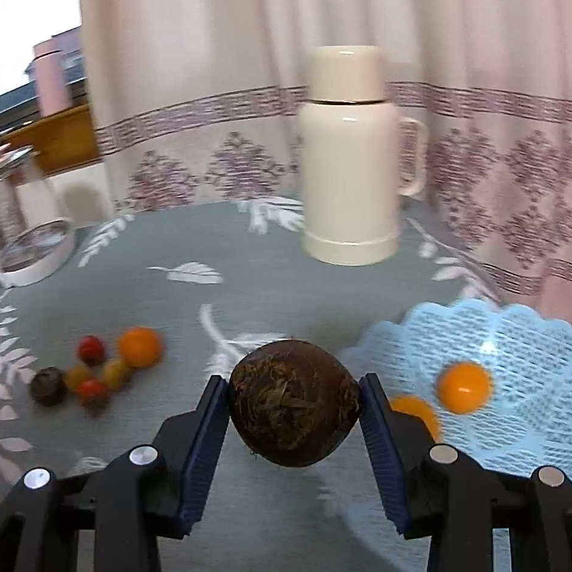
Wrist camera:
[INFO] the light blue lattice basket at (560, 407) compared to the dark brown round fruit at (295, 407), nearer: dark brown round fruit
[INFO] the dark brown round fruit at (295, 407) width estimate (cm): 4
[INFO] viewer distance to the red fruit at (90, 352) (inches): 12
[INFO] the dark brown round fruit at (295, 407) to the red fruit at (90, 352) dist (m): 0.29
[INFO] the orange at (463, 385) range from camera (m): 0.23
